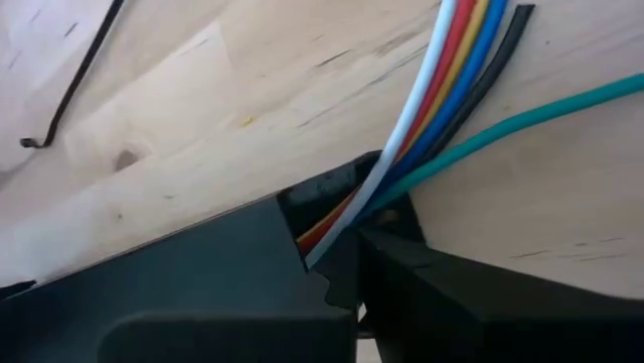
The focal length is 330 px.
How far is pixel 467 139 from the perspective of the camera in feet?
0.367

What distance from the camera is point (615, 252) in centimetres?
9.9

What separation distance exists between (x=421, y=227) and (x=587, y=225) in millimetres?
52

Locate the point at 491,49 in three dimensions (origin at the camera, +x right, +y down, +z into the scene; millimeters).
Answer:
(55, -43, 105)

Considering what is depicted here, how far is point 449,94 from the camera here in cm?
10.9

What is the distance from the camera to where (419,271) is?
0.061 m

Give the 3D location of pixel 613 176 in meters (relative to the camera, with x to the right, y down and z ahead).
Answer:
(0.086, -0.002, 0.096)

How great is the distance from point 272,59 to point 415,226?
0.094 metres

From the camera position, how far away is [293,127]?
0.147 metres

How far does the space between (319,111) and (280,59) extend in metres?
0.030

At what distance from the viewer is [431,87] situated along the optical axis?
0.361ft

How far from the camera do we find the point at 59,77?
0.237 meters

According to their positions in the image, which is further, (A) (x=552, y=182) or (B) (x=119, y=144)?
(B) (x=119, y=144)

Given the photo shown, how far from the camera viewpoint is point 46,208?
0.286 metres

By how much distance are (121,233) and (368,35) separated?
216 mm

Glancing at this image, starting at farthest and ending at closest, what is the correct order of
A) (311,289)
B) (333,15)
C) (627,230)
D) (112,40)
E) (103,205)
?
1. (103,205)
2. (112,40)
3. (333,15)
4. (627,230)
5. (311,289)

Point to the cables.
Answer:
(442, 75)

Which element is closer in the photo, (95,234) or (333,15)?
(333,15)
